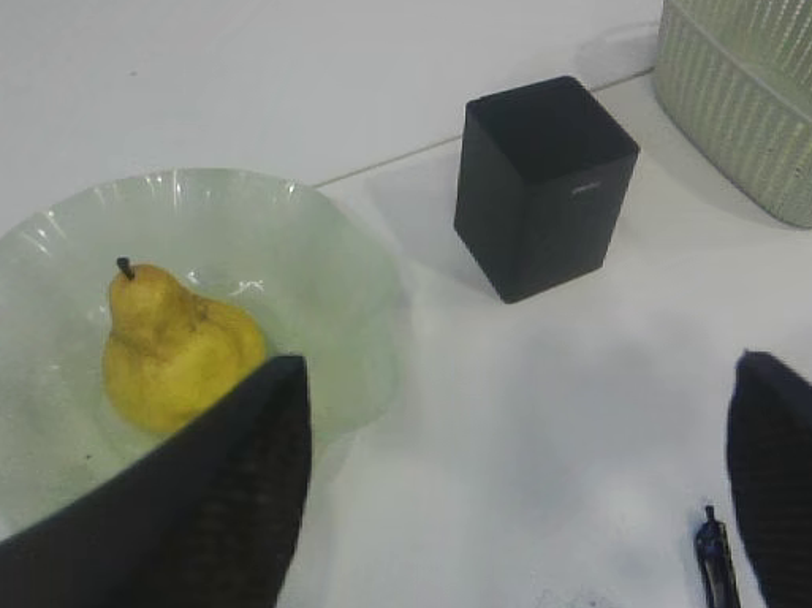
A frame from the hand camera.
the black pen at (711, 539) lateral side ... Right
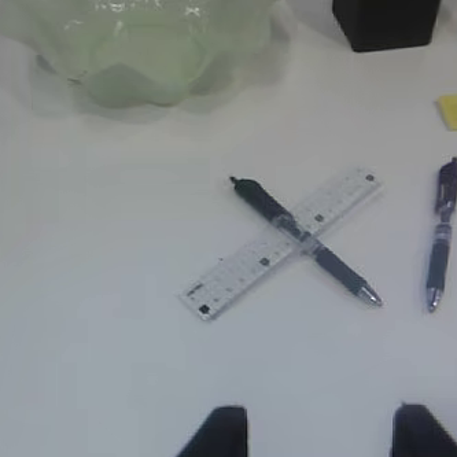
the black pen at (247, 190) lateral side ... Left
